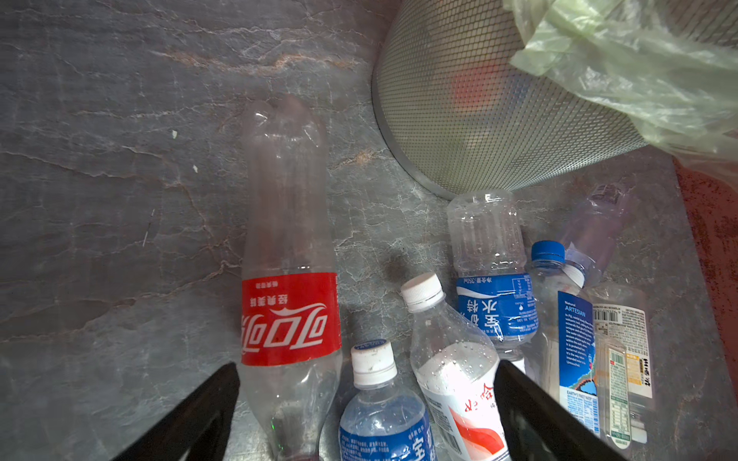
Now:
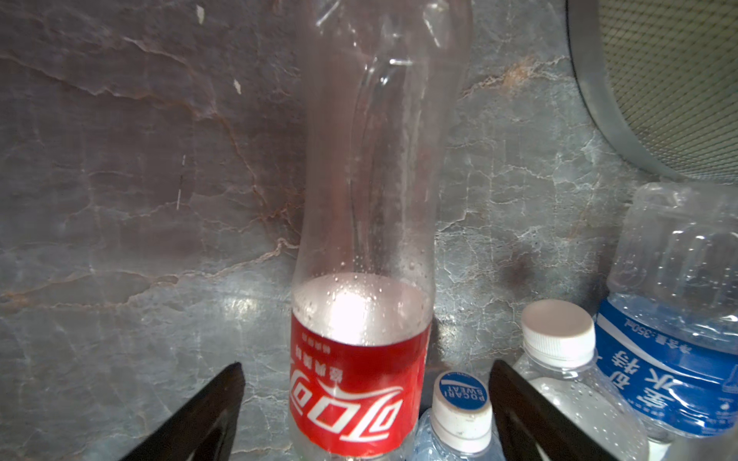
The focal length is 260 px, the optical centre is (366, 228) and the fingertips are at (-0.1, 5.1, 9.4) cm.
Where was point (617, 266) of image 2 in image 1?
[455, 256]
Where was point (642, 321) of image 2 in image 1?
[469, 275]
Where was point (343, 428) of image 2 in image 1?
[291, 338]
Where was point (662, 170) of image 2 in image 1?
[455, 196]
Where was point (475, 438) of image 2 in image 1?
[382, 369]
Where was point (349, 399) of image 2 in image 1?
[293, 314]
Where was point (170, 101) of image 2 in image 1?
[148, 178]
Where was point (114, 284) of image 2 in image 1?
[75, 312]
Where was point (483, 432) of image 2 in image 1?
[387, 364]
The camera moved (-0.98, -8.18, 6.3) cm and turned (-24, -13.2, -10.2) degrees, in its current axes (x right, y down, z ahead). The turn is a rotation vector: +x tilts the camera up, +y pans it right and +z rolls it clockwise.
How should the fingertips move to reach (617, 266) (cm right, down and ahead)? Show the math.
Match in image 1: (455, 256)
Lens distortion: small
Corrected for the turn = (455, 256) rotated by (24, 13.2, 10.2) degrees = (537, 165)
Shift in y = 165 - 266 = -101 px
Pixels from centre = 165 - 228 = -63 px
Depth = (focal length × move down - pixels from centre × move ahead) / shift = (260 × (-8.18) - (-63) × 6.3) / (-101) = (-2126.8 - (-396.9)) / (-101) = -1729.9 / (-101) = 17.1 cm
Right of the camera ≈ 16.6 cm
Down from the camera ≈ 2.3 cm
Offset = (right, down, depth) - fingertips = (16.6, 2.3, 17.1) - (-0.1, 5.1, 9.4) = (16.7, -2.8, 7.7) cm
Between the fingers? no
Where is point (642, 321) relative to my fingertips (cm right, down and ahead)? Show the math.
Match in image 1: (469, 275)
Lens distortion: small
Corrected for the turn = (469, 275) rotated by (24, 13.2, 10.2) degrees = (545, 189)
Shift in y = 189 - 321 = -132 px
Pixels from centre = 189 - 228 = -39 px
Depth = (focal length × move down - pixels from centre × move ahead) / shift = (260 × (-8.18) - (-39) × 6.3) / (-132) = (-2126.8 - (-245.7)) / (-132) = -1881.1 / (-132) = 14.3 cm
Right of the camera ≈ 15.3 cm
Down from the camera ≈ 4.8 cm
Offset = (right, down, depth) - fingertips = (15.3, 4.8, 14.3) - (-0.1, 5.1, 9.4) = (15.4, -0.3, 4.9) cm
Between the fingers? no
